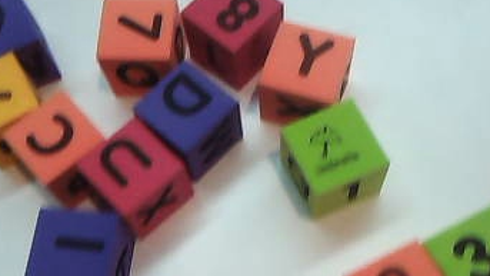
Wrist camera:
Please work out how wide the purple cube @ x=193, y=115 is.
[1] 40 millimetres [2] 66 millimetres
[2]

